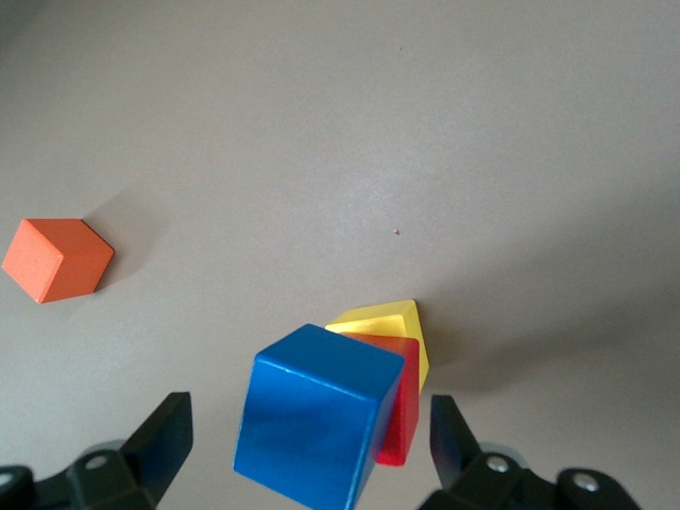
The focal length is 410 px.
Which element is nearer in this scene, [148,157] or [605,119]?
[605,119]

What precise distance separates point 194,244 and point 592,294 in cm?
28.5

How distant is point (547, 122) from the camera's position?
245mm

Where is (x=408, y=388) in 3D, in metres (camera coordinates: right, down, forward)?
(0.029, 0.059, 0.184)

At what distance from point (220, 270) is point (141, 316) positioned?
9.3 cm

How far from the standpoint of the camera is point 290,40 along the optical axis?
29.1 cm

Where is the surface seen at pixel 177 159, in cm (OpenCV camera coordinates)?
(-13.3, -7.8, 33.0)

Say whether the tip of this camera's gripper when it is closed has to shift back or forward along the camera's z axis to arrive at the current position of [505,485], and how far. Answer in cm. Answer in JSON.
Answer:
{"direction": "back", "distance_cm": 6.6}

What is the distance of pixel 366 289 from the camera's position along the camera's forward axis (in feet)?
0.95

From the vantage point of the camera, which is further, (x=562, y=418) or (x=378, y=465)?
(x=378, y=465)

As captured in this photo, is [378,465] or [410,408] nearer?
[410,408]

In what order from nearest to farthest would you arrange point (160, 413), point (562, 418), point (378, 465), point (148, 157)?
point (160, 413) → point (562, 418) → point (378, 465) → point (148, 157)

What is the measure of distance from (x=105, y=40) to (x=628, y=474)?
19.57 inches

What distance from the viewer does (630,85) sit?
230mm

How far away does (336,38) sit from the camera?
281 millimetres

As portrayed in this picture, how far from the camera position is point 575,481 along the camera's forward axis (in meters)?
0.10

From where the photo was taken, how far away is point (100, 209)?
0.36 metres

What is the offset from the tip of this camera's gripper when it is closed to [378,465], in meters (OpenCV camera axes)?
(0.037, 0.093, 0.135)

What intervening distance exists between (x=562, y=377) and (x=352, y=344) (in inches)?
6.30

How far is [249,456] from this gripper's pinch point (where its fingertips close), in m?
0.03

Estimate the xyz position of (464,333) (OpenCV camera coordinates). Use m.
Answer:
(0.081, 0.051, 0.272)

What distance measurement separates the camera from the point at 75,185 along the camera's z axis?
36.7cm

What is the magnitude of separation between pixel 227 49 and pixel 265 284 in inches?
7.05

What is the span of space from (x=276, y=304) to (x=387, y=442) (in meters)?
0.16

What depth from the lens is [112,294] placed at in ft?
1.20

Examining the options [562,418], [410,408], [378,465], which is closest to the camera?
[410,408]

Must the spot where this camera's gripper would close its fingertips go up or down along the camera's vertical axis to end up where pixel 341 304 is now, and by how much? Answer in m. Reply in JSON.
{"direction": "up", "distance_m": 0.025}
